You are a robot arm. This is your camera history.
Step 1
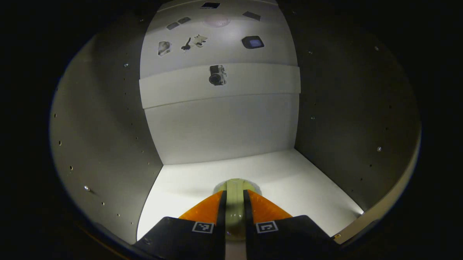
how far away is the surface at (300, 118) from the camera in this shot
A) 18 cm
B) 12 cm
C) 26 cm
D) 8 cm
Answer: C
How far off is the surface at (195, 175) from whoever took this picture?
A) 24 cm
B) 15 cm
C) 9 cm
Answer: A
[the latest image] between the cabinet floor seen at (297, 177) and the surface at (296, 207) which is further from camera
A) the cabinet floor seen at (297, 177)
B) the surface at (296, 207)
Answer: A
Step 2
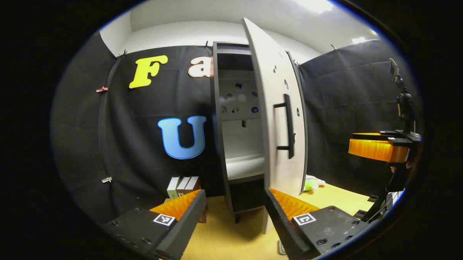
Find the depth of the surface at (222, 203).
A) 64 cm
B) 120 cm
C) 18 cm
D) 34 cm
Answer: A
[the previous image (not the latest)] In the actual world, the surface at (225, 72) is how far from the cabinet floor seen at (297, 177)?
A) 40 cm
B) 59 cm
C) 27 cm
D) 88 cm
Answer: C
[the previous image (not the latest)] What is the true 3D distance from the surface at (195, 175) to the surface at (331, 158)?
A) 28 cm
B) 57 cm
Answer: A
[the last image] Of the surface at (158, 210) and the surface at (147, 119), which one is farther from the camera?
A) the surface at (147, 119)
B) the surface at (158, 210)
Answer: A
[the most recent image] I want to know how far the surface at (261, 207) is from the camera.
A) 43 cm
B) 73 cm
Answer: A
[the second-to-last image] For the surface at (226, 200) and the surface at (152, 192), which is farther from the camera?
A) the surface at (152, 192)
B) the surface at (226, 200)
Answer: A
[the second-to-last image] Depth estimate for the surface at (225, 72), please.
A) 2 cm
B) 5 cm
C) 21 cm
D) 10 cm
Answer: C
